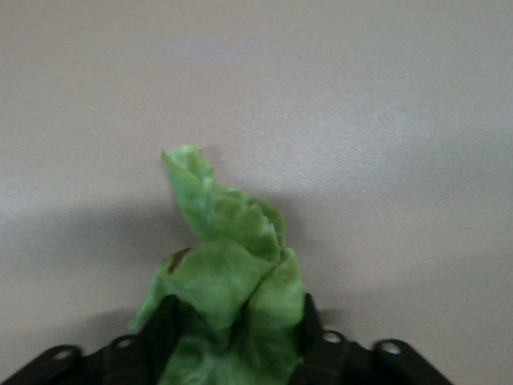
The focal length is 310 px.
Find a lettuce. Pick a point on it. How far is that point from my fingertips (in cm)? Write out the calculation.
Where the fingertips would meet: pixel (238, 306), depth: about 16.4 cm
Lettuce: pixel (237, 285), depth: about 12.4 cm
Ahead = object depth - fingertip depth = 12.4 - 16.4 = -4.0 cm
Right of the fingertips: about 0.2 cm
Down from the fingertips: about -2.3 cm
Straight-line distance = sqrt(ahead^2 + right^2 + down^2) = sqrt((-4.0)^2 + 0.2^2 + (-2.3)^2) = 4.6 cm
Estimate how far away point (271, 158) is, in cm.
14.2
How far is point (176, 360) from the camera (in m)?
0.128
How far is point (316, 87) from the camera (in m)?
0.145
